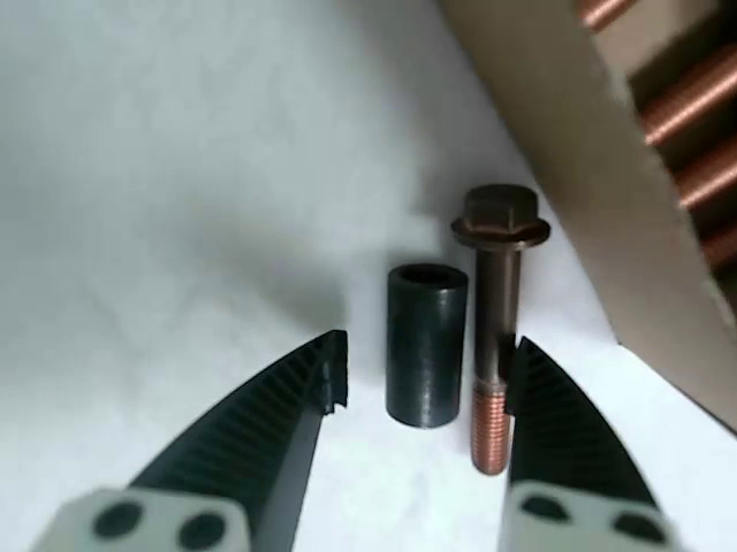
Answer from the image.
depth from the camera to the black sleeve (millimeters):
118
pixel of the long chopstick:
Not visible
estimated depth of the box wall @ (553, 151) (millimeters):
103
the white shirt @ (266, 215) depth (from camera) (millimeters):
No white shirt in this image
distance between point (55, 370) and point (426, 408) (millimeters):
90
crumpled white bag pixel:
Crumpled white bag not found
